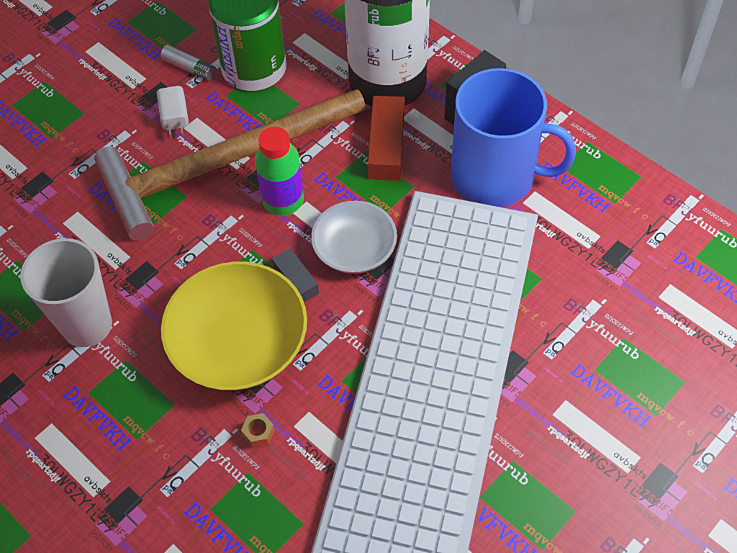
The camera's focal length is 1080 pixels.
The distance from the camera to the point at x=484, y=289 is 105cm.
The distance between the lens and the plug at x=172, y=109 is 117cm.
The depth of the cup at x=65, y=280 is 103cm.
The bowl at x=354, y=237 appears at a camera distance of 110cm.
